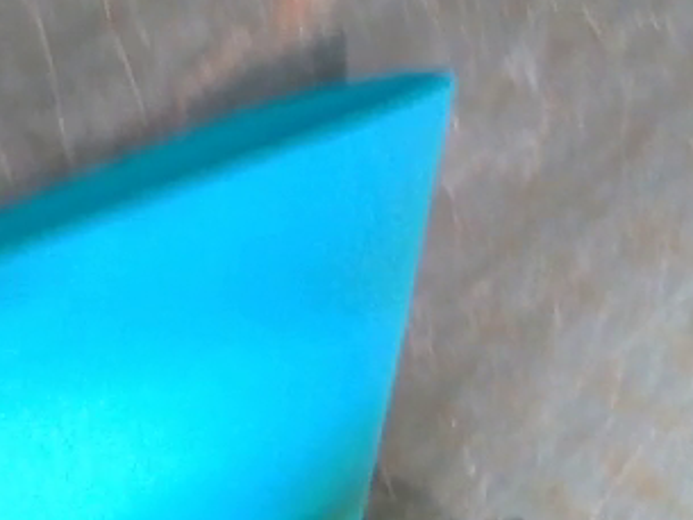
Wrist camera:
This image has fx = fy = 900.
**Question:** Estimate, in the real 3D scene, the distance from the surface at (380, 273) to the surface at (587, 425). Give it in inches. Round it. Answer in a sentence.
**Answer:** Between the surface at (380, 273) and the surface at (587, 425), the distance is 7 in.

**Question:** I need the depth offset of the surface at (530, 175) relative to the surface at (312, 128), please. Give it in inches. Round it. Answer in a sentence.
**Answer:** From the viewpoint, the surface at (530, 175) is farther than the surface at (312, 128) by approximately 3 in.

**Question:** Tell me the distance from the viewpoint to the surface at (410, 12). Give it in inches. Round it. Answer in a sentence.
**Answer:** In this image, the depth of the surface at (410, 12) is roughly 6 in.

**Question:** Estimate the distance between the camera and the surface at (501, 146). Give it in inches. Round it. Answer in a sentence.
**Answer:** In camera coordinates, the surface at (501, 146) has a depth of 7 in.

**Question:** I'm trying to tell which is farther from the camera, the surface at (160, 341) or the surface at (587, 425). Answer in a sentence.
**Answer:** Of the surface at (160, 341) and the surface at (587, 425), the camera is farther from the surface at (587, 425).

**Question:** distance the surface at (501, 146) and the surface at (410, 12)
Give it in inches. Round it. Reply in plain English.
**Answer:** Straight-line distance, the surface at (501, 146) to the surface at (410, 12): 2 in.

